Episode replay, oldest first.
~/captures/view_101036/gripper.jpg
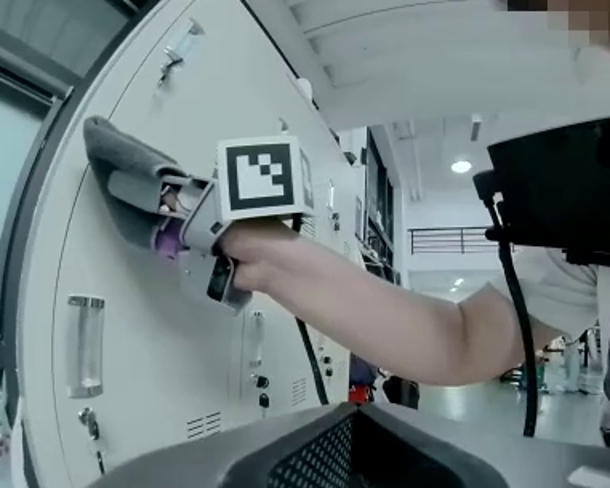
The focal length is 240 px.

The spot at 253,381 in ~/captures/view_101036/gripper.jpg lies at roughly 0.413 meters from the camera.
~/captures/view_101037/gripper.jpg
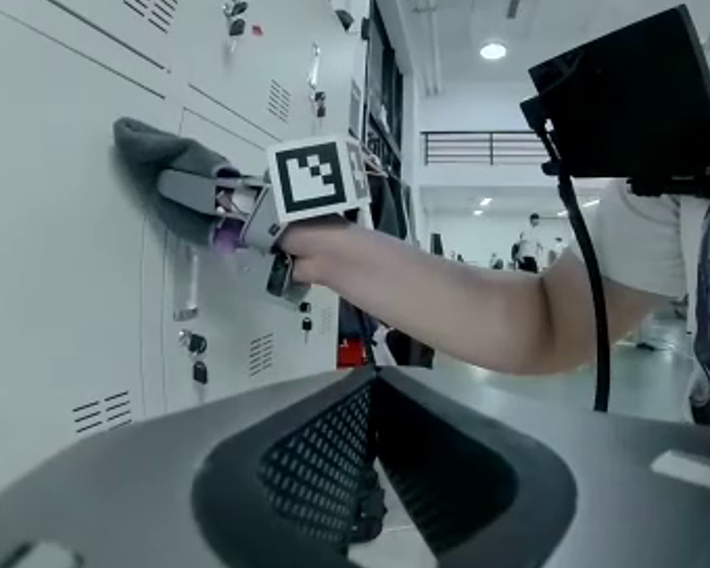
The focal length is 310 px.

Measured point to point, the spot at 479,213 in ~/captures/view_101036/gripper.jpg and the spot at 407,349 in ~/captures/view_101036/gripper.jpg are 6.469 meters apart.
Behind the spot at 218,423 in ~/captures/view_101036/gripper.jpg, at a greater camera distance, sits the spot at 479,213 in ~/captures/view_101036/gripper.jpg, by 4.736 meters.
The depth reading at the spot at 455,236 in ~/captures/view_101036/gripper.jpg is 5.195 meters.
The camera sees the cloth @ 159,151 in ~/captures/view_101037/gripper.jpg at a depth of 0.250 meters.
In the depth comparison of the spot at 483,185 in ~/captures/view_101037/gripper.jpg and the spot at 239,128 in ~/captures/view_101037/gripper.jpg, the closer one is the spot at 239,128 in ~/captures/view_101037/gripper.jpg.
